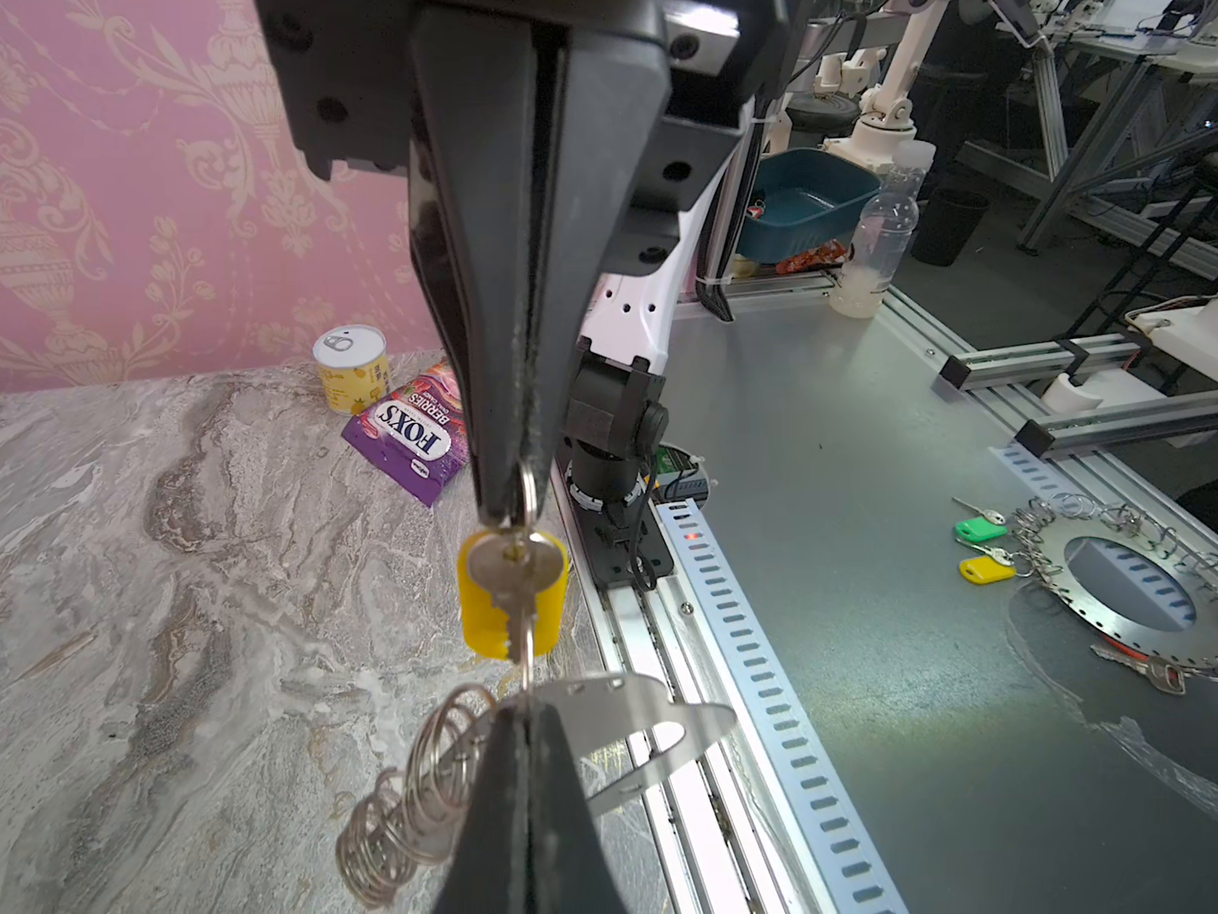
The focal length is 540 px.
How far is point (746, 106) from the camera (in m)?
0.124
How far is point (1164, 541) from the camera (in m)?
0.485
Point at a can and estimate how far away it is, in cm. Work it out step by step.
Location: (351, 348)
Endpoints: (342, 326), (367, 407)
Size in pixels = sqrt((367 - 342)**2 + (407 - 326)**2) = 85 px
Real size ~ 8.7 cm
Distance from the camera = focal length * real size / size in pixels = 540 * 8.7 / 85 = 55.3 cm
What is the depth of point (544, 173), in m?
0.095
